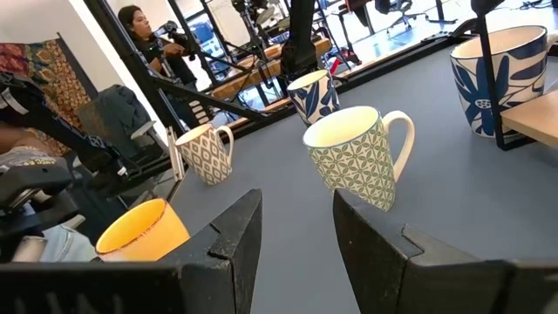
Input: camera to the green-patterned mug at 357,157 distance pls
Tell me briefly.
Output: Maybe 0.271 meters.
Input: Between the spot at 267,183 and the spot at 29,44, which is at greater depth? Answer in a sentence.
Output: The more distant is the spot at 29,44.
Input: I want the depth gap: how far behind the spot at 350,201 is the spot at 166,242? Answer in a sentence.
Output: That's about 0.221 meters.
